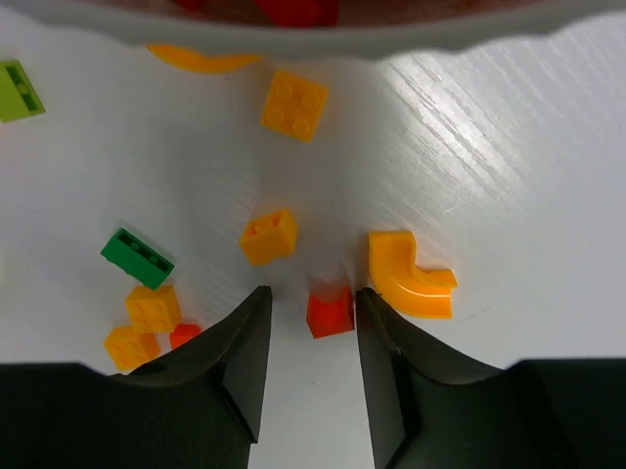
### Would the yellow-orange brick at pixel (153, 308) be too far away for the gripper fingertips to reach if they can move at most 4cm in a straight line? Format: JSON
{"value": true}

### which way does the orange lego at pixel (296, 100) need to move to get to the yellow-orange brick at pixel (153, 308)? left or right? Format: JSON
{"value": "left"}

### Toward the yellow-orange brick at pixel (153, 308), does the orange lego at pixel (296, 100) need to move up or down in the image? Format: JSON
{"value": "down"}

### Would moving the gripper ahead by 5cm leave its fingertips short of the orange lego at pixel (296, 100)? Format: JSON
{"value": false}

